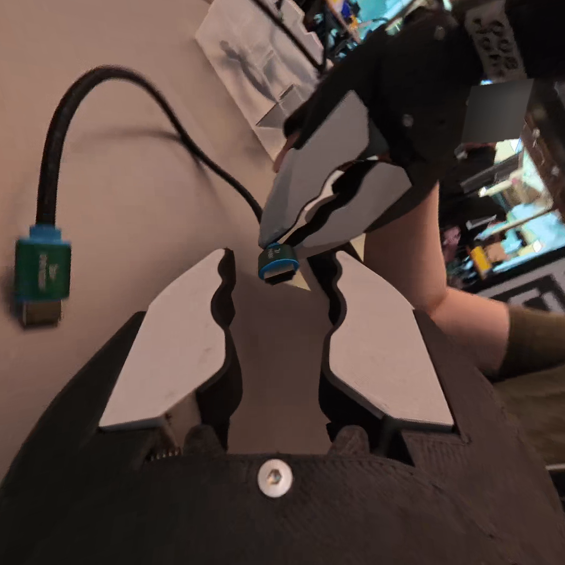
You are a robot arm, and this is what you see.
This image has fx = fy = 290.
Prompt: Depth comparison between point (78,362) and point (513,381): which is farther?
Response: point (513,381)

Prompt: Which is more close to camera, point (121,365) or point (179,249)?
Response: point (121,365)

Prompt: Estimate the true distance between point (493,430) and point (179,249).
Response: 201 millimeters

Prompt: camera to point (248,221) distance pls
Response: 297 millimeters

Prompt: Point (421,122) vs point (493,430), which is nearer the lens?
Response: point (493,430)

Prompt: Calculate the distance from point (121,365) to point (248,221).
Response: 238 millimeters

